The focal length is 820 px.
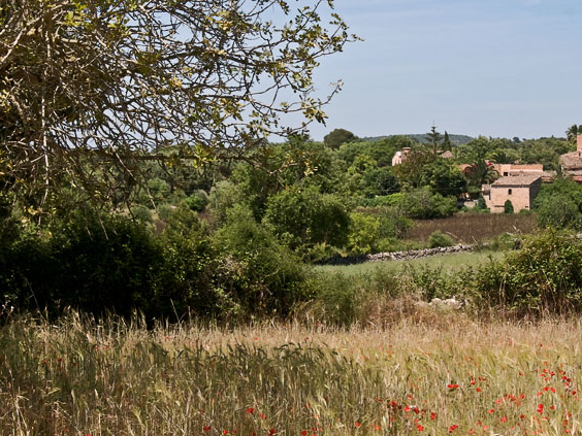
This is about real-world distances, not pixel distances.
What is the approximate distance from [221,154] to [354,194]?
51.1m

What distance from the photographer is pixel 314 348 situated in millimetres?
8589

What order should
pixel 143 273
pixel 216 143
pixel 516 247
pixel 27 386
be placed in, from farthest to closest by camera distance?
pixel 516 247, pixel 143 273, pixel 27 386, pixel 216 143

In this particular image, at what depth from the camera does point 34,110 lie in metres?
6.69

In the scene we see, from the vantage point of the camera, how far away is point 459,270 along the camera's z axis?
1769 centimetres

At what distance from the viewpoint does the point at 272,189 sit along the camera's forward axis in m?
7.44

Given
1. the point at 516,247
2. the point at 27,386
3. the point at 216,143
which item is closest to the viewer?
the point at 216,143

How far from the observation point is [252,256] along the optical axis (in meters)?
16.1

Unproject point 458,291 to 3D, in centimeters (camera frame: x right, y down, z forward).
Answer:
(351, 153, 1705)

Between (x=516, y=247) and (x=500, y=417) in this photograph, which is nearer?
(x=500, y=417)

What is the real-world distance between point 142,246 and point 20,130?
8591 millimetres

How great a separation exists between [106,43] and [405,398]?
3.93 meters

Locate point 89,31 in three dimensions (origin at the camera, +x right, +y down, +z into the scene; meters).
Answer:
(-1.46, -1.35, 6.00)

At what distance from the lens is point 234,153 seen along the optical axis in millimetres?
6627

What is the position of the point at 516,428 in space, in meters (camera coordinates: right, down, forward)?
(1.78, 1.66, 6.43)

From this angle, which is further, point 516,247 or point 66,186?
point 516,247

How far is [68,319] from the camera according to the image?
42.2 feet

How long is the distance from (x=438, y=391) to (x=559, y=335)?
5.33m

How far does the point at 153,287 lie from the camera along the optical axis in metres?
15.2

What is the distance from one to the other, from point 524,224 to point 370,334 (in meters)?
57.1

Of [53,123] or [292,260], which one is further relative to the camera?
[292,260]

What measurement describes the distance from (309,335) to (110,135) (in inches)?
247

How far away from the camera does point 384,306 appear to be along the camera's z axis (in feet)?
53.7
